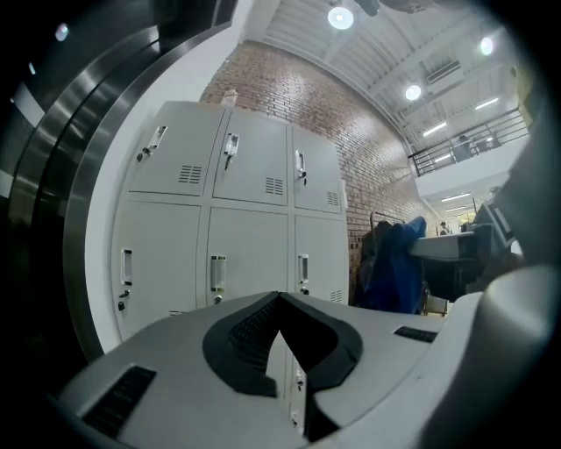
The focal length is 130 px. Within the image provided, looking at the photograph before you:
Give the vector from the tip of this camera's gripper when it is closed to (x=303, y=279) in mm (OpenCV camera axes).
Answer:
(77, 149, 353)

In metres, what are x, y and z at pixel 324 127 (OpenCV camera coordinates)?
(0.529, -1.168, 1.343)

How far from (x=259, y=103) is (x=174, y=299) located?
5.179 feet

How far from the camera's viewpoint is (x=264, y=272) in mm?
412

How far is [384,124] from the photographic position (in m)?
2.664

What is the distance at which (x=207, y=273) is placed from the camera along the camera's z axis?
1.130 ft

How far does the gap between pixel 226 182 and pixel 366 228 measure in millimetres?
1471

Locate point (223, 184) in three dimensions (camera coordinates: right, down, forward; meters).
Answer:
(-0.187, -0.130, 0.401)

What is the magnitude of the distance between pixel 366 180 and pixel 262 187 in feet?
5.429

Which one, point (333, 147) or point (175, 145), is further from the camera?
point (333, 147)

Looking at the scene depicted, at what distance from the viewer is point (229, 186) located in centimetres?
40.8

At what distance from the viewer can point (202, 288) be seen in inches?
13.05

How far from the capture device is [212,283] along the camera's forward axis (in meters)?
0.345

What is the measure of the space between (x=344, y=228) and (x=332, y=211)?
0.104 metres

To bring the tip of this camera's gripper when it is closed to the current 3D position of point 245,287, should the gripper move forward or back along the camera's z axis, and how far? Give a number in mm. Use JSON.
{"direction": "forward", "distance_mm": 272}

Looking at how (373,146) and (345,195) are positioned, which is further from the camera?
(373,146)

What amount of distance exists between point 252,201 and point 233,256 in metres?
0.189

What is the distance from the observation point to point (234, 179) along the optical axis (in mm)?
418

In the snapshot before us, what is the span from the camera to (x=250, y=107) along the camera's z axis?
97.5cm

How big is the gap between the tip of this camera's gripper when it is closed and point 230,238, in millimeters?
321

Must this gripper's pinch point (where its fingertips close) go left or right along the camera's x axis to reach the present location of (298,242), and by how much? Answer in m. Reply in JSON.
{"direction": "right", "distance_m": 0.057}

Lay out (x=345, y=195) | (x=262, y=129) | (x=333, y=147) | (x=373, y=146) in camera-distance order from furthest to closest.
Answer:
(x=373, y=146) → (x=345, y=195) → (x=333, y=147) → (x=262, y=129)

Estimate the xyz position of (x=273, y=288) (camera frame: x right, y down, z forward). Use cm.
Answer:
(-2.3, 21.5, 41.6)

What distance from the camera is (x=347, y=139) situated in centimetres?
150.7

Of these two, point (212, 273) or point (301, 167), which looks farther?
point (301, 167)

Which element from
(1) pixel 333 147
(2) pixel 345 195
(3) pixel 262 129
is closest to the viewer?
(3) pixel 262 129

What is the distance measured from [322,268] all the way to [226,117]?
737 millimetres
